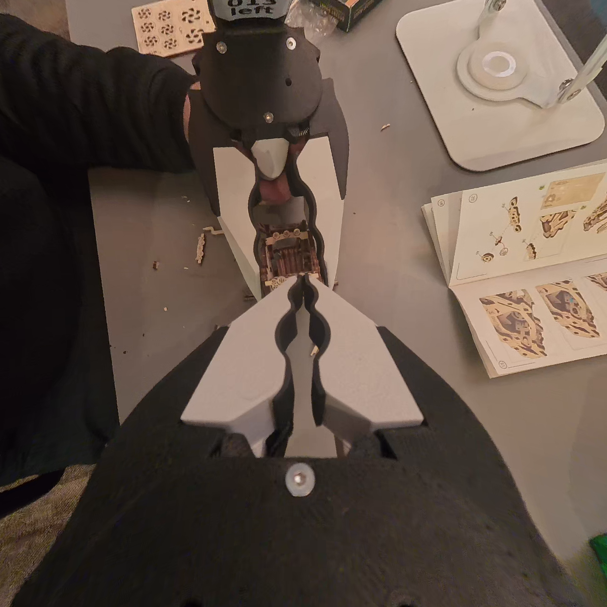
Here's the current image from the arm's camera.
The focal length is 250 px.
1. The spot at <420, 26> — depth? I need it in centimetres. No need to be exact.
30
2. need distance the spot at <101, 206> to the spot at <164, 326>
I need it in centimetres. No need to be exact.
16
3. From this vantage point, how far off is the spot at <164, 326>? I need it in centimetres. No need to be exact.
25
